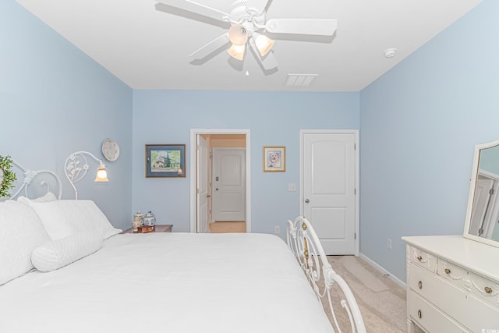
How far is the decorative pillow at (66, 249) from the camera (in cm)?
144.0
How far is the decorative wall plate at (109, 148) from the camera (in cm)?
322.5
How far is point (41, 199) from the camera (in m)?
1.898
